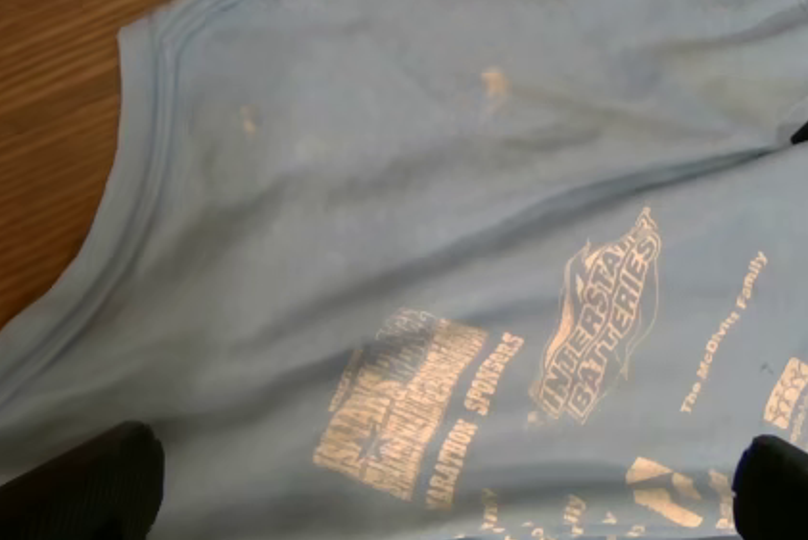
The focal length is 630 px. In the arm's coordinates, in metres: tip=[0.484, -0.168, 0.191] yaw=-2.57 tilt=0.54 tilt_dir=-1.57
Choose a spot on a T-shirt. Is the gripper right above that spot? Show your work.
T-shirt: at (471, 275)
Where the gripper would land: (317, 305)
Gap right in the picture: about 0.073 m
Gap up in the picture: about 0.012 m
Picture right, in the arm's axes = (cos(yaw), sin(yaw)) = (cos(-2.57), sin(-2.57)) = (-0.841, -0.541)
Picture up, in the arm's axes = (-sin(yaw), cos(yaw)) = (0.541, -0.841)
Move = gap right * picture right + gap up * picture up = 0.073 * (-0.841, -0.541) + 0.012 * (0.541, -0.841) = (-0.055, -0.050) m
Goal = tip + move = (0.484, -0.168) + (-0.055, -0.050) = (0.429, -0.218) m
Length of the move = sqrt((-0.055)^2 + (-0.050)^2) = 0.074 m
Lined up (within 0.02 m)? 0.074 >= 0.02, so no
